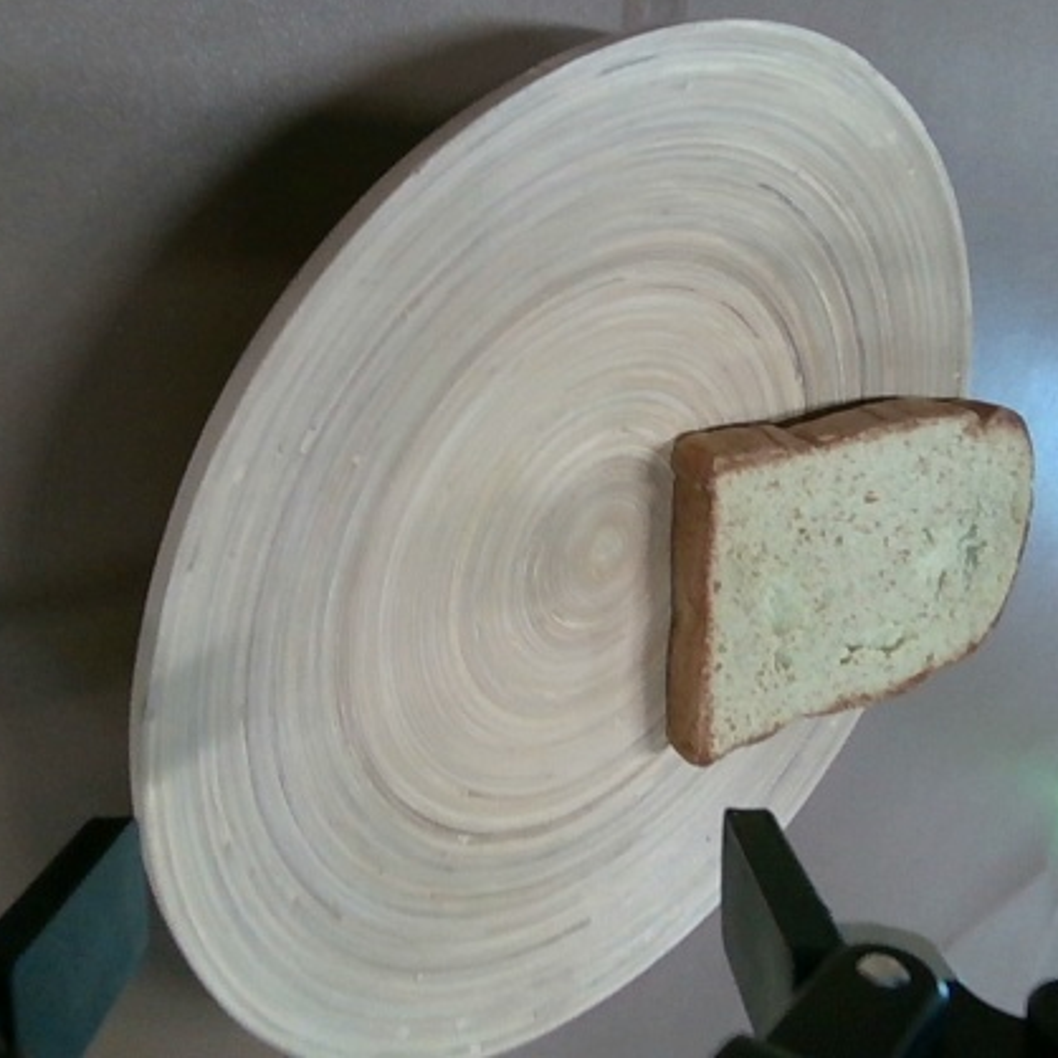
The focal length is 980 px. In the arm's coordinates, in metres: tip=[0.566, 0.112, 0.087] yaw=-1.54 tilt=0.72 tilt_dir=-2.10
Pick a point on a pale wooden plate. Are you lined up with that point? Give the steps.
Pale wooden plate: at (426, 828)
Where the gripper would land if it went straight down: (270, 650)
Gap right in the image ≈ 0.042 m
Gap up in the image ≈ -0.088 m
Image right, in the arm's axes = (cos(yaw), sin(yaw)) = (cos(-1.54), sin(-1.54)) = (0.031, -1.000)
Image up, in the arm's axes = (-sin(yaw), cos(yaw)) = (1.000, 0.031)
Move = gap right * image right + gap up * image up = 0.042 * (0.031, -1.000) + (-0.088) * (1.000, 0.031) = (-0.087, -0.045) m
New position = tip + move = (0.566, 0.112) + (-0.087, -0.045) = (0.479, 0.067) m
Distance to move = sqrt((-0.087)^2 + (-0.045)^2) = 0.098 m
Lined up (within 0.02 m)? 0.098 >= 0.02, so no
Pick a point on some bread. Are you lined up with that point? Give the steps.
Bread: at (849, 540)
Where the gripper would land if it went straight down: (270, 650)
Gap right in the image ≈ 0.195 m
Gap up in the image ≈ -0.037 m (measured parallel to the ground, though from here the point appears above the landing spot)
Image right, in the arm's axes = (cos(yaw), sin(yaw)) = (cos(-1.54), sin(-1.54)) = (0.031, -1.000)
Image up, in the arm's axes = (-sin(yaw), cos(yaw)) = (1.000, 0.031)
Move = gap right * image right + gap up * image up = 0.195 * (0.031, -1.000) + (-0.037) * (1.000, 0.031) = (-0.031, -0.196) m
New position = tip + move = (0.566, 0.112) + (-0.031, -0.196) = (0.535, -0.084) m
Distance to move = sqrt((-0.031)^2 + (-0.196)^2) = 0.198 m
Lined up (within 0.02 m)? 0.198 >= 0.02, so no
